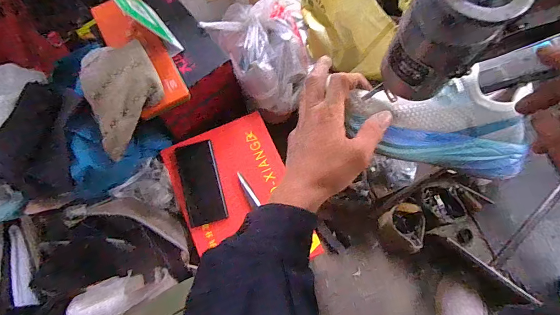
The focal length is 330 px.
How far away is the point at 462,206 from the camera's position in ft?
2.497

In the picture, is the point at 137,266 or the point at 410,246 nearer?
the point at 137,266

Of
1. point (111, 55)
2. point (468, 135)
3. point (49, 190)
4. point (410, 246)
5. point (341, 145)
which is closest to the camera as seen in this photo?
point (341, 145)

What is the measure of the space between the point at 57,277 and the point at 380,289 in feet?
2.082

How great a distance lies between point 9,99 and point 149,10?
0.296 m

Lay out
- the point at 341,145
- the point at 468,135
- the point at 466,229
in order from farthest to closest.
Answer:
the point at 466,229
the point at 468,135
the point at 341,145

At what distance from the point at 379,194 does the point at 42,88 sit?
690 millimetres

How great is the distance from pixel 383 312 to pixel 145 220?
52.1 cm

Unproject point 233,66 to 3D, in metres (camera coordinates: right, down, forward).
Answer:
(-0.090, -0.177, 0.641)

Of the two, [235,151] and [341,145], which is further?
[235,151]

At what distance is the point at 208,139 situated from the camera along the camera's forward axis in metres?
0.653

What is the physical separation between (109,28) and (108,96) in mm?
129

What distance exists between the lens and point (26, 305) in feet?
1.881

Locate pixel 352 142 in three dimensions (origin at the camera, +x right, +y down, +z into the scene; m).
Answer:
(0.073, -0.015, 0.329)

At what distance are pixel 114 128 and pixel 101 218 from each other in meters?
0.186

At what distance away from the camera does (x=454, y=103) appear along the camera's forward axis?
360 mm

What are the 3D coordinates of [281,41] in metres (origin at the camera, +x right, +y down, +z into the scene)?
(0.004, -0.222, 0.634)

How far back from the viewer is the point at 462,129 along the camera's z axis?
14.39 inches

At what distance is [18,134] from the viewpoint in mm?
583

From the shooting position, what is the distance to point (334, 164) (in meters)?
0.326

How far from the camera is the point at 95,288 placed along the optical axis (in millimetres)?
568

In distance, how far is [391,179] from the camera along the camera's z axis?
0.697 metres

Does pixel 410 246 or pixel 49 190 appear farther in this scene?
pixel 410 246
